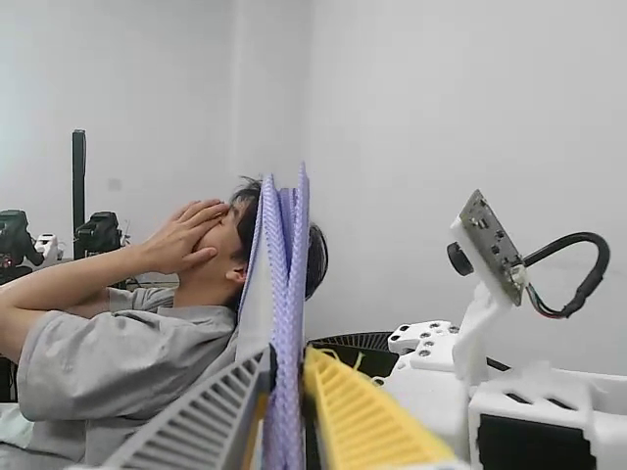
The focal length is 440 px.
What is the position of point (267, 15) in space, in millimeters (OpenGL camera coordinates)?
(-150, 903, -1865)

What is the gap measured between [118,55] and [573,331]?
6.525 ft

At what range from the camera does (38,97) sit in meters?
1.953

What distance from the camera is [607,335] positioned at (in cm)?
81.3

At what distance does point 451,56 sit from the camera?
112.8cm

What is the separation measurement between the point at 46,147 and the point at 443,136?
1.724 meters

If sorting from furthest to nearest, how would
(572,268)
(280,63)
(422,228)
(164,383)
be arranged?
(280,63), (422,228), (572,268), (164,383)

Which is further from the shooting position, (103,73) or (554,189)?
(103,73)

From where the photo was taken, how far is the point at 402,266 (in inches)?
51.66

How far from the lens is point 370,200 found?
4.735 feet

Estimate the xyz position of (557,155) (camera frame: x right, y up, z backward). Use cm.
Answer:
(49.9, 15.0, -87.9)

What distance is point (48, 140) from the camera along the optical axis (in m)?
1.985

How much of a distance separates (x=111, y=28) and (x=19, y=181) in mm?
790

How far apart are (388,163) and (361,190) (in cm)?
15.5

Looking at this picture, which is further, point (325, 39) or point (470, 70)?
point (325, 39)

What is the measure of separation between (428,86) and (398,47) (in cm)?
19.5

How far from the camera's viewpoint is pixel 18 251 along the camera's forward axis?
1.482m

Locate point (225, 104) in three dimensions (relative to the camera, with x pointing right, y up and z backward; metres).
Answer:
(-0.358, 0.584, -2.044)

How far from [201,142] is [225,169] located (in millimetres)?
165

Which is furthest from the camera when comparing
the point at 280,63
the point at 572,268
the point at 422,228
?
the point at 280,63

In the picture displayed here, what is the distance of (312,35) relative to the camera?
171.2 centimetres

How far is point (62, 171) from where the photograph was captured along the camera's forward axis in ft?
6.585

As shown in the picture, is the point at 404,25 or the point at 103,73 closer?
the point at 404,25
